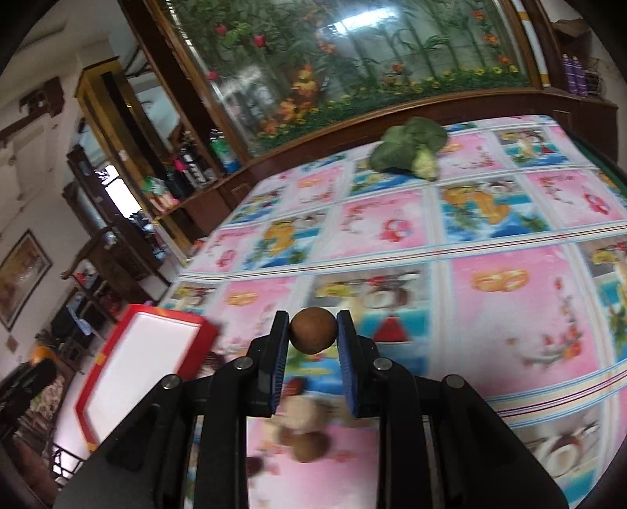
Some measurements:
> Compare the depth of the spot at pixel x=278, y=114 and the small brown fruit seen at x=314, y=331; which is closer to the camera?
small brown fruit seen at x=314, y=331
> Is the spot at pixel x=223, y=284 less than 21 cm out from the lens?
No.
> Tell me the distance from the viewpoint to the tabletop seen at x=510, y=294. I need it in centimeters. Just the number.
14.0
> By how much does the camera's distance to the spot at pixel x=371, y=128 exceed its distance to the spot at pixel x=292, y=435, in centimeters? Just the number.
89.8
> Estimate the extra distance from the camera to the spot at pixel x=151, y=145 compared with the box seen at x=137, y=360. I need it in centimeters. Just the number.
139.4
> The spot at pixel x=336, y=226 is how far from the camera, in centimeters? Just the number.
32.6
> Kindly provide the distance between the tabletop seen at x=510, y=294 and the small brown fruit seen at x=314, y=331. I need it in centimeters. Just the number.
15.8
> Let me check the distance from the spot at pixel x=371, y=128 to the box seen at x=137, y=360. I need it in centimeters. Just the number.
122.2
